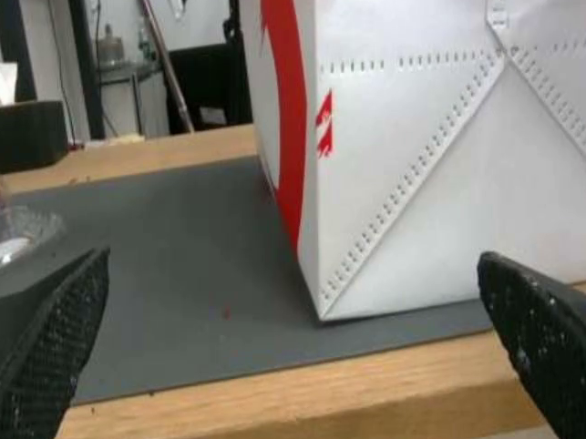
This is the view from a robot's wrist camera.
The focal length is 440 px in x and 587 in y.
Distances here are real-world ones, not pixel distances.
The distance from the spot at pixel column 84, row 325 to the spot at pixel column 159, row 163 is 56 centimeters.
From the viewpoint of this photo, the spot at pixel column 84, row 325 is 10 centimeters away.
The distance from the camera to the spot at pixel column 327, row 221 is 23 centimeters.
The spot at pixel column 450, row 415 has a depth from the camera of 21 centimeters.
